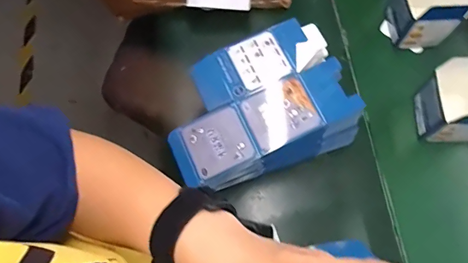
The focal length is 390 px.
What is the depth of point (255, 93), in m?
0.506
